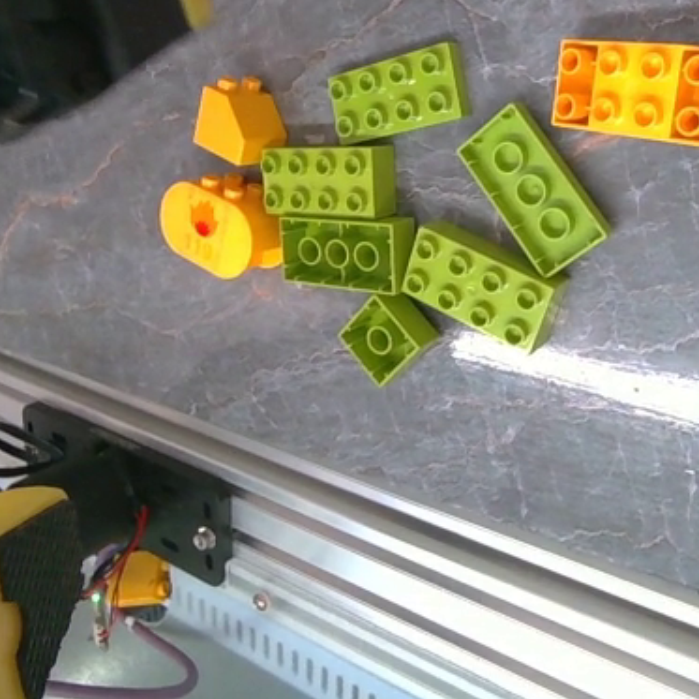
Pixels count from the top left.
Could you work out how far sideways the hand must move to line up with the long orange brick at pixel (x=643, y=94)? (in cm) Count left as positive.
-8.2
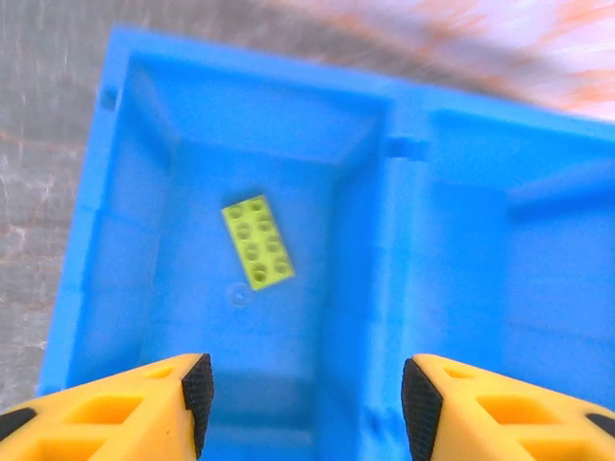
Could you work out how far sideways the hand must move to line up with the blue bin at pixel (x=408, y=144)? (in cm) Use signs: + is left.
-5.2
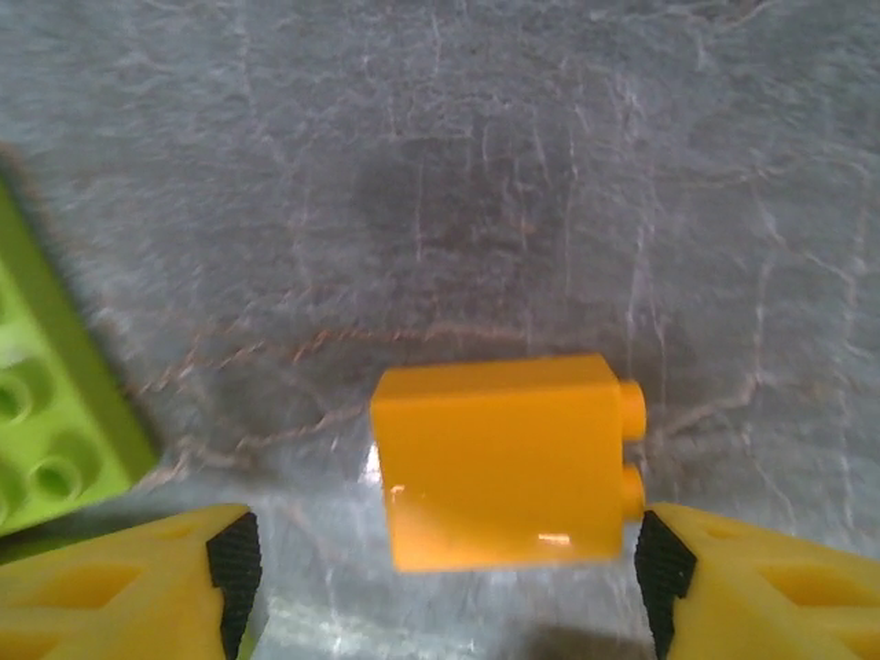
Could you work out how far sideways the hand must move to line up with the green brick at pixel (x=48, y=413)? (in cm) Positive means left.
6.9
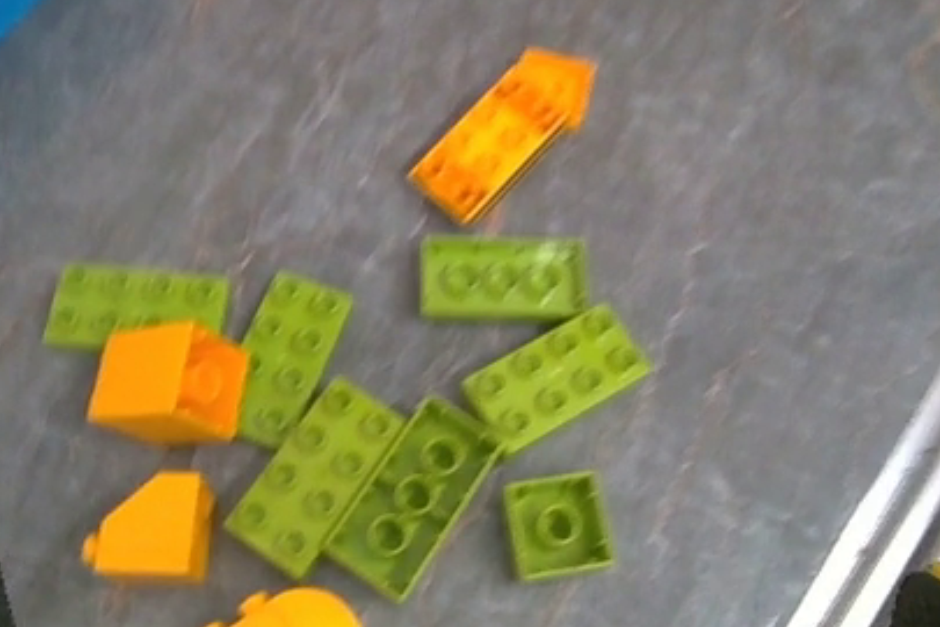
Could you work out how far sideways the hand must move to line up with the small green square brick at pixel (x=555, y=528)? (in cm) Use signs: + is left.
-3.7
